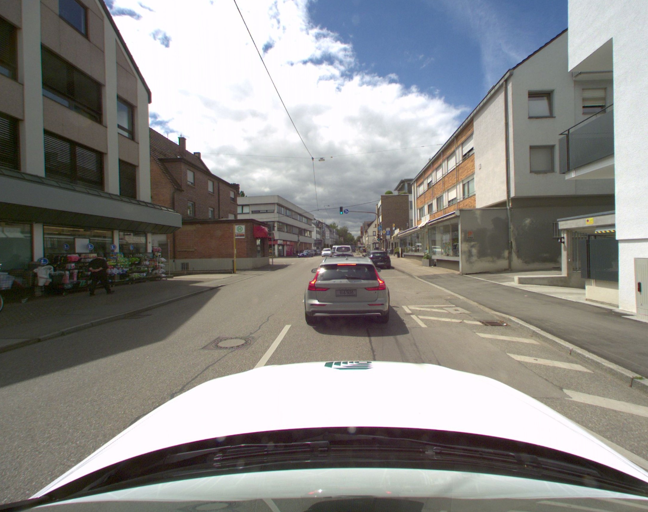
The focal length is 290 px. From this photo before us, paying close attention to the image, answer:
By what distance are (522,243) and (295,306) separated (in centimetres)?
1278

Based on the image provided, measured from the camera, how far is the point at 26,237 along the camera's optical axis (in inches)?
413

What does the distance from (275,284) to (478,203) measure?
45.2 ft

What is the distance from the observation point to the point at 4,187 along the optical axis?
895cm

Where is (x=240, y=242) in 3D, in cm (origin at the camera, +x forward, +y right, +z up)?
(2511, -700, 111)

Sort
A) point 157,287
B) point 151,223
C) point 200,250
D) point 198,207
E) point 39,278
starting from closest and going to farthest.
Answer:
1. point 39,278
2. point 157,287
3. point 151,223
4. point 200,250
5. point 198,207

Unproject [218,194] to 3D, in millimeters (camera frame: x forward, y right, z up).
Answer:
(33797, -11819, 6916)

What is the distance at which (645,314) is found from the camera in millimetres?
5255

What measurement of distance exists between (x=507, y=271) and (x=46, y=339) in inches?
666

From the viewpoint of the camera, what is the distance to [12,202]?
9117mm

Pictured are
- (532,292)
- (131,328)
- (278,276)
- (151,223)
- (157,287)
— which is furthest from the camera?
(278,276)

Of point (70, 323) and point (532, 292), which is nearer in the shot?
point (70, 323)

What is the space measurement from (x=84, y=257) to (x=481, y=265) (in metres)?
17.9

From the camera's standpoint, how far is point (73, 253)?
12170mm

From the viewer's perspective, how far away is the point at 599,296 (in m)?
6.82

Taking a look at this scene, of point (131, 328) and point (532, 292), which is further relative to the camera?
point (532, 292)

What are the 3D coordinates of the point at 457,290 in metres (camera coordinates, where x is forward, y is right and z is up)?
(10.33, 4.96, -1.25)

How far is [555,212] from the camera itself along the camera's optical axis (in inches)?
556

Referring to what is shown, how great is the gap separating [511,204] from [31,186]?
64.0 feet

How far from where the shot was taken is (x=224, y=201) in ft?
116

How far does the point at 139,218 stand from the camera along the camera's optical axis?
46.6 ft

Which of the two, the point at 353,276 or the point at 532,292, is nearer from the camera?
the point at 353,276

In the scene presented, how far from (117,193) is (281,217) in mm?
46358
